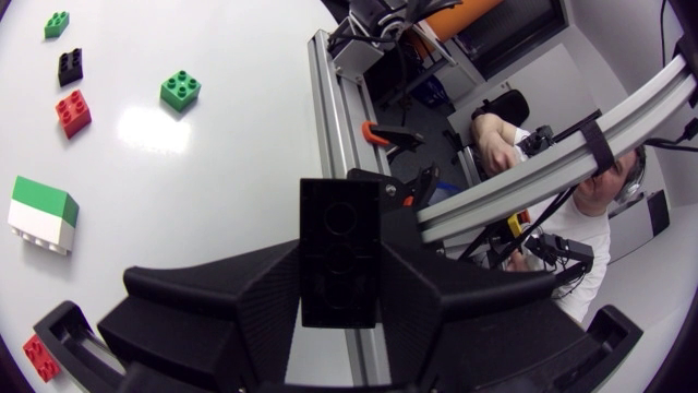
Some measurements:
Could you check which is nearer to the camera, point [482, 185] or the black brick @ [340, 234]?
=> the black brick @ [340, 234]
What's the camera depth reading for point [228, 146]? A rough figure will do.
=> 0.23 m
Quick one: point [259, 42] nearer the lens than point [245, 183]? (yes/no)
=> no
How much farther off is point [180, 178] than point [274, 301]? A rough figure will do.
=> 0.12 m
